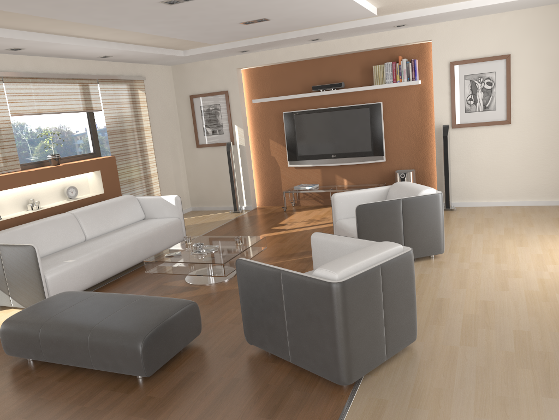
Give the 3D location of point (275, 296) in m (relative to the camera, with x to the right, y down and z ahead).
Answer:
(-0.02, 0.53, 2.97)

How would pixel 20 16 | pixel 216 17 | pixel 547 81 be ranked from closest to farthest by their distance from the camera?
pixel 20 16, pixel 216 17, pixel 547 81

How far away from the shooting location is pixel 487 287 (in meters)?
3.96

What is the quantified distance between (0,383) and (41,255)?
1930 millimetres

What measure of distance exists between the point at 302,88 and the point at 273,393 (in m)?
5.71

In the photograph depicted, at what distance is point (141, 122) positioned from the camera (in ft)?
24.4

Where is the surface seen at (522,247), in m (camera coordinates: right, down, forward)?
(2.44, 0.38, 4.86)

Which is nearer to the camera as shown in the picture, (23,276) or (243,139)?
(23,276)

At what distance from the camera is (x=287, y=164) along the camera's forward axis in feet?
26.1

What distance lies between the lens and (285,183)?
8135 mm

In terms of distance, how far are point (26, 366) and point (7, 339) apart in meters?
0.23

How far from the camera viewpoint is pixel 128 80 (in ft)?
23.6

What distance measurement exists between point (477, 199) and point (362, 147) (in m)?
1.81

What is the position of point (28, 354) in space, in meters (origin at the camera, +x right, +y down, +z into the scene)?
(-1.75, 1.00, 3.36)

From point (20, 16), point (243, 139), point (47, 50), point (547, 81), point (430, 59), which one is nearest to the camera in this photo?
point (20, 16)

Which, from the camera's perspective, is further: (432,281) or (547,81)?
(547,81)

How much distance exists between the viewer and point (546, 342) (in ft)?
9.95

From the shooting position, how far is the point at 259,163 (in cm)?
824

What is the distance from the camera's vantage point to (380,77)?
6966mm

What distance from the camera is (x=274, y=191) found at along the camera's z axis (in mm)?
8244

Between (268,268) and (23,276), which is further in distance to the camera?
(23,276)

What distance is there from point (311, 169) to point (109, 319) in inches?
202

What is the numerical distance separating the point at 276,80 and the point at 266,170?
150 centimetres
